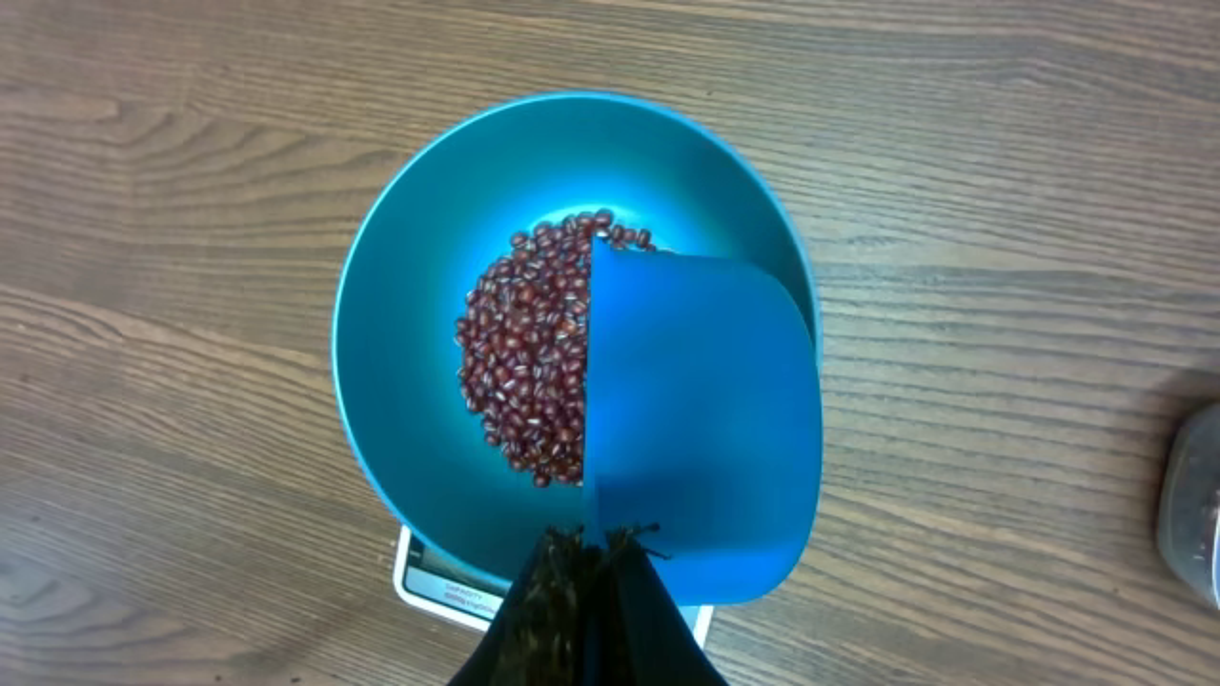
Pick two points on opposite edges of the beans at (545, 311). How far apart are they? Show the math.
Actual size ≈ 10.4 cm
Opposite edges: (503, 450), (575, 217)
Size in the image = √((575 - 503)² + (450 - 217)²) = 244 px
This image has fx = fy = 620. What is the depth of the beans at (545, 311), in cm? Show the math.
Depth = focal length · actual size / size in the image = 620 · 10.4 / 244 = 26.4 cm
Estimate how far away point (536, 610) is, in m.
0.067
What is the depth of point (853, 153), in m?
0.290
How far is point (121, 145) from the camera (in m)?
0.366
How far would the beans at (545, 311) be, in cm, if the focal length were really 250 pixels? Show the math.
Depth = focal length · actual size / size in the image = 250 · 10.4 / 244 = 10.7 cm
